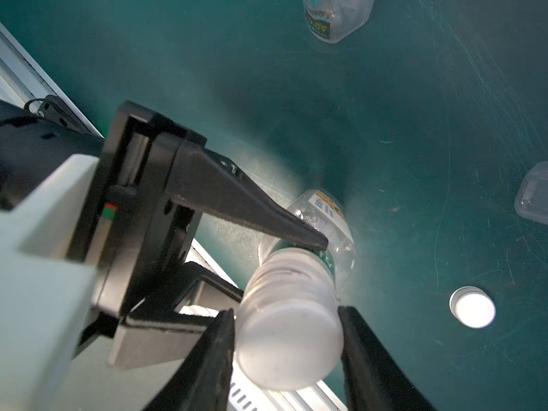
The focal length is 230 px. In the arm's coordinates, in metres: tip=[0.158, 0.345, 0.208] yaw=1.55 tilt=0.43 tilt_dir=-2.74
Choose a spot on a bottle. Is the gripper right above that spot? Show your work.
Bottle: at (335, 17)
Where the gripper would land: (281, 324)
Error right in the image ≈ 0.024 m
Error up in the image ≈ 0.200 m
Image right, in the arm's axes = (cos(yaw), sin(yaw)) = (cos(1.55), sin(1.55)) = (0.021, 1.000)
Image up, in the arm's axes = (-sin(yaw), cos(yaw)) = (-1.000, 0.021)
Move = error right × image right + error up × image up = 0.024 × (0.021, 1.000) + 0.200 × (-1.000, 0.021) = (-0.199, 0.028) m
Target = tip + move = (0.158, 0.345) + (-0.199, 0.028) = (-0.041, 0.373) m
Distance to move = √((-0.199)² + 0.028²) = 0.201 m
Lined up (within 0.02 m)? 0.201 ≥ 0.02, so no
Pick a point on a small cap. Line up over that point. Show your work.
Small cap: at (472, 306)
Where the gripper would land: (281, 324)
Error right in the image ≈ 0.181 m
Error up in the image ≈ -0.078 m, after correcting for the viewing angle (in raw pixels, the point is above the landing spot)
Image right, in the arm's axes = (cos(yaw), sin(yaw)) = (cos(1.55), sin(1.55)) = (0.021, 1.000)
Image up, in the arm's axes = (-sin(yaw), cos(yaw)) = (-1.000, 0.021)
Move = error right × image right + error up × image up = 0.181 × (0.021, 1.000) + (-0.078) × (-1.000, 0.021) = (0.082, 0.179) m
Target = tip + move = (0.158, 0.345) + (0.082, 0.179) = (0.240, 0.524) m
Distance to move = √(0.082² + 0.179²) = 0.197 m
Lined up already (within 0.02 m)? 0.197 ≥ 0.02, so no
